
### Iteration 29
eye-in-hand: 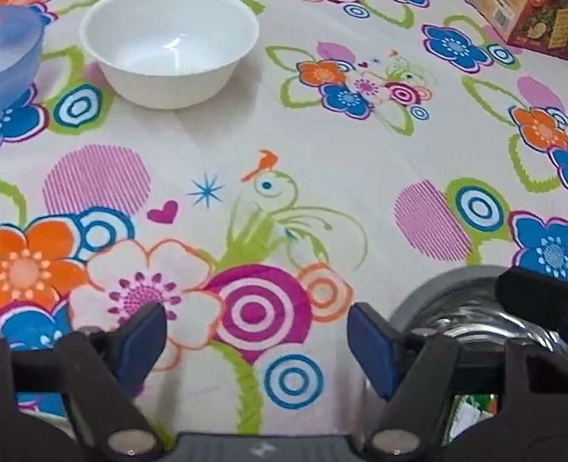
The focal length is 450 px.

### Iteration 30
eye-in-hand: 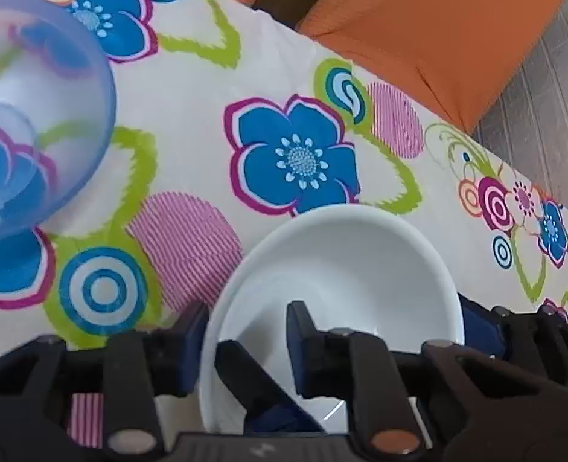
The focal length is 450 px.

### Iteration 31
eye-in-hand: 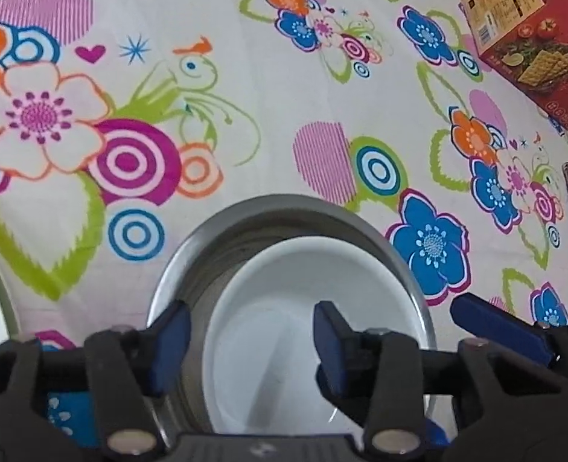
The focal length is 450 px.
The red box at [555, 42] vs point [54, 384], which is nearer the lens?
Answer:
Point [54, 384].
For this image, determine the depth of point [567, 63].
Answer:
44.5 centimeters.
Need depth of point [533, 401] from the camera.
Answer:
6.6 centimeters.
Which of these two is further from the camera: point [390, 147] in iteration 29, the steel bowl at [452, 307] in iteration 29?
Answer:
Point [390, 147] in iteration 29.
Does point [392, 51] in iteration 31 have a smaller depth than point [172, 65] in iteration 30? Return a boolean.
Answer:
False
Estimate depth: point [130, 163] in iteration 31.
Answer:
21.8 centimeters.
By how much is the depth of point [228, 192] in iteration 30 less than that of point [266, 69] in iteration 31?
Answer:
7.7 centimeters.
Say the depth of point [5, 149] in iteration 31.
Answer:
18.5 centimeters.
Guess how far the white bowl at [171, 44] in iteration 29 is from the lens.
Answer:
30.9 centimeters.
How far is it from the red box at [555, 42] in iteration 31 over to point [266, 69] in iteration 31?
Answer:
37.4 centimeters.
